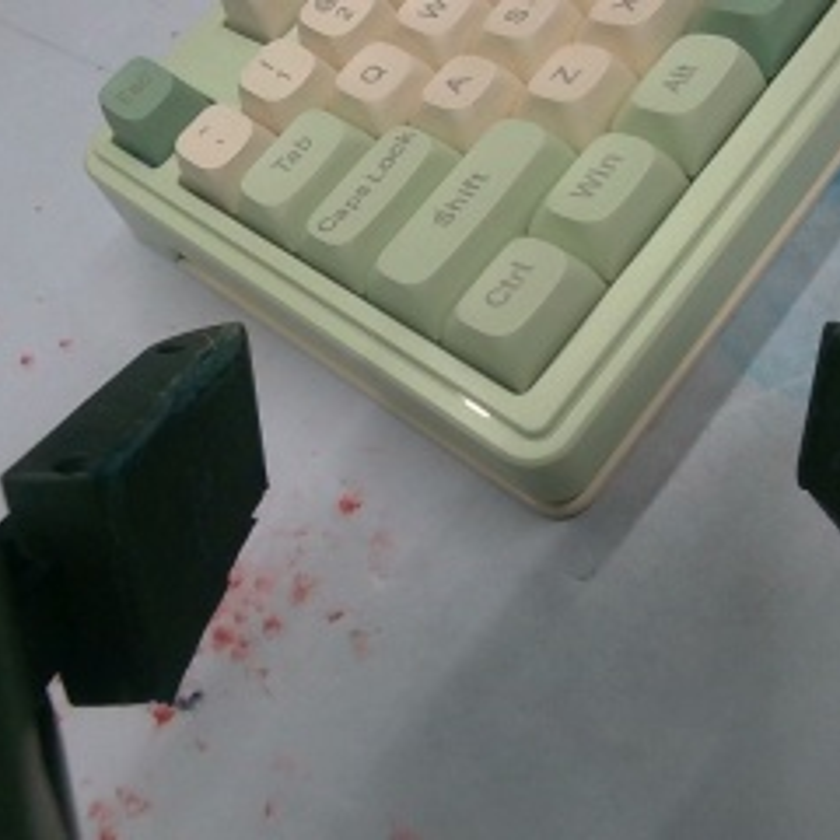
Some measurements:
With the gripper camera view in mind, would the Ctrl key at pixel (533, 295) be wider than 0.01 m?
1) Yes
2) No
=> 1
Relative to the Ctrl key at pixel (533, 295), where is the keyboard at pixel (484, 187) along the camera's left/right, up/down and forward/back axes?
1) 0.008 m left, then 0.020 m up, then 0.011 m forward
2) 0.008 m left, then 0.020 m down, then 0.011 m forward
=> 1
